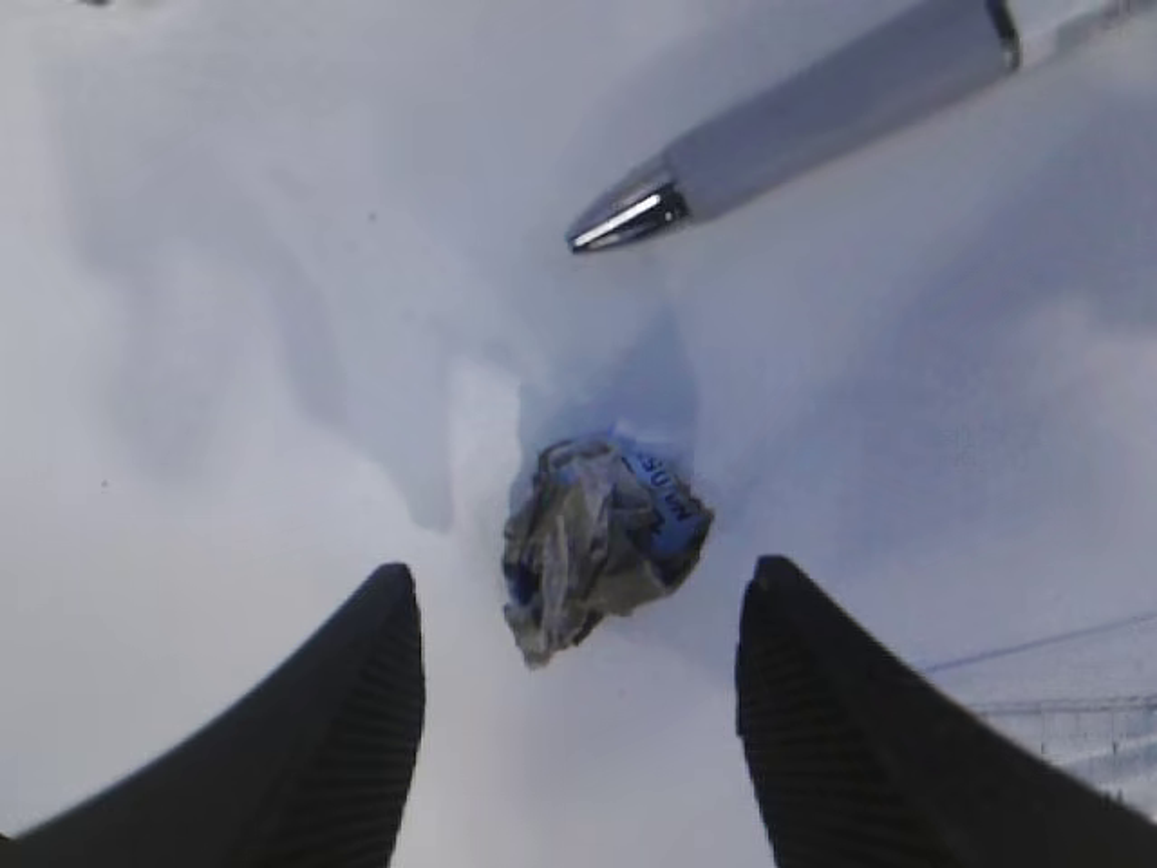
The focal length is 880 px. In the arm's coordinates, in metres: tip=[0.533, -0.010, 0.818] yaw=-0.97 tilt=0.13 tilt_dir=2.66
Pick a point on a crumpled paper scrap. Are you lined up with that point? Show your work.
Crumpled paper scrap: at (597, 545)
Spot straight below the gripper: (577, 561)
Gap right in the picture ≈ 0.003 m
Gap up in the picture ≈ 0.002 m
Picture right, in the arm's axes = (cos(yaw), sin(yaw)) = (cos(-0.97), sin(-0.97)) = (0.565, -0.825)
Picture up, in the arm's axes = (-sin(yaw), cos(yaw)) = (0.825, 0.565)
Move = gap right × picture right + gap up × picture up = 0.003 × (0.565, -0.825) + 0.002 × (0.825, 0.565) = (0.003, -0.001) m
New position = tip + move = (0.533, -0.010) + (0.003, -0.001) = (0.536, -0.011) m
Length of the move = √(0.003² + (-0.001)²) = 0.003 m
Lined up (within 0.02 m)? 0.003 < 0.02, so yes
